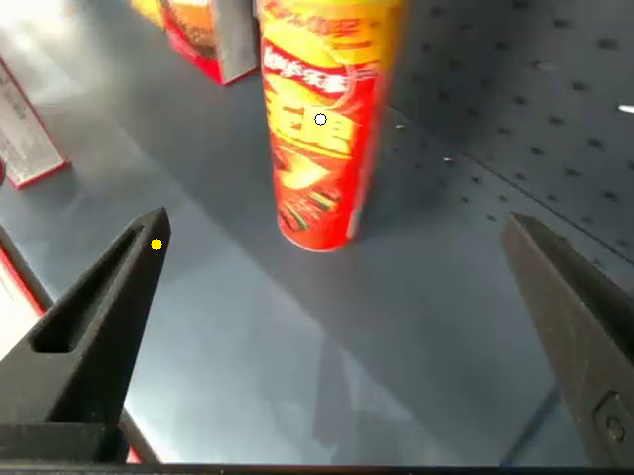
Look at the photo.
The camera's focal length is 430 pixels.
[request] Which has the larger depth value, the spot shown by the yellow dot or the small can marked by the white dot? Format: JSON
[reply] {"value": "small can marked by the white dot"}
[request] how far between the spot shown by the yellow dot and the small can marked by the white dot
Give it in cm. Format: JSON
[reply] {"value_cm": 14.7}
